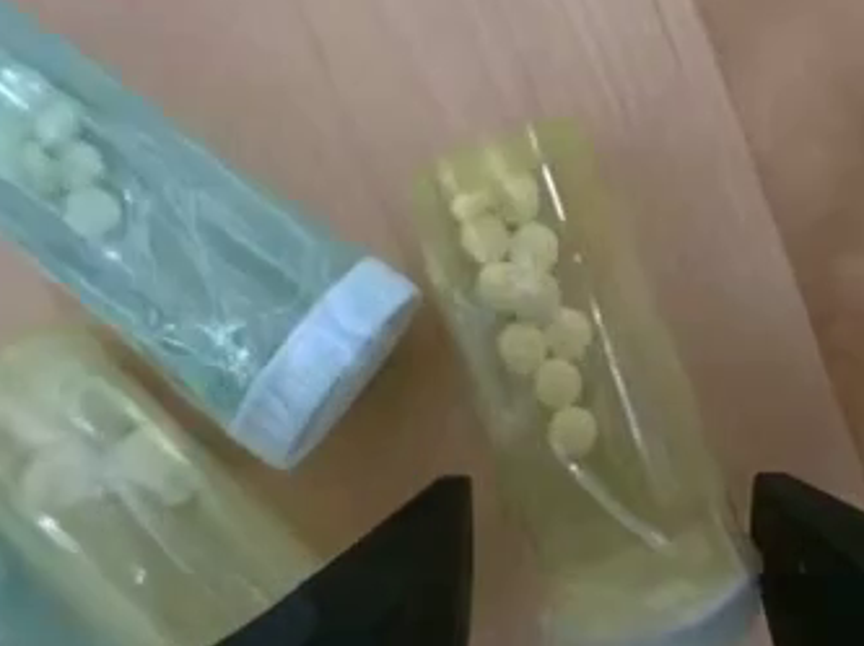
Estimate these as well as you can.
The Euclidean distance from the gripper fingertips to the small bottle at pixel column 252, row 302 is 5.3cm.
